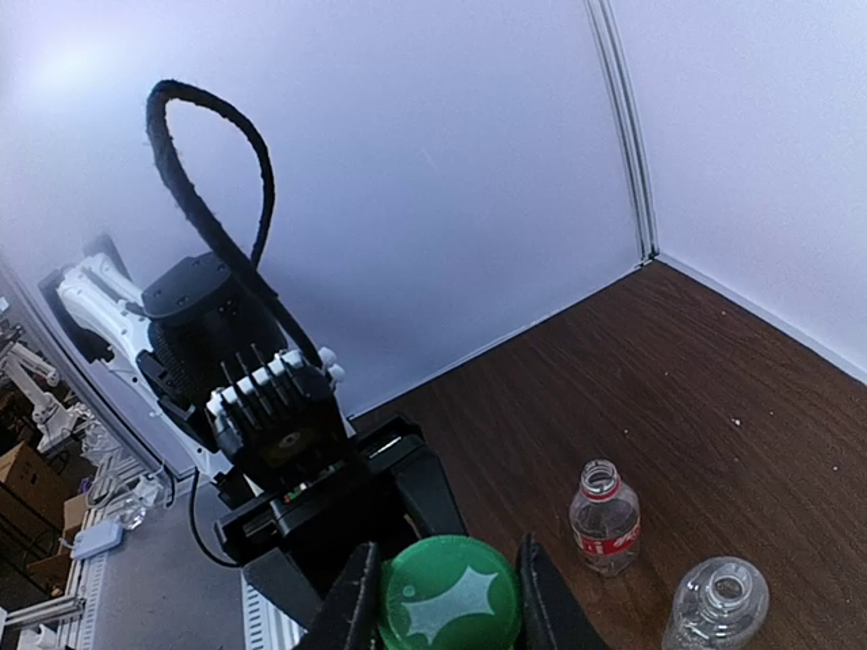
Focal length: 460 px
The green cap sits 2 centimetres from the gripper's fingertips.
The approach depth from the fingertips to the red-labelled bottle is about 18 centimetres.
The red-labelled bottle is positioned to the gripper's right.
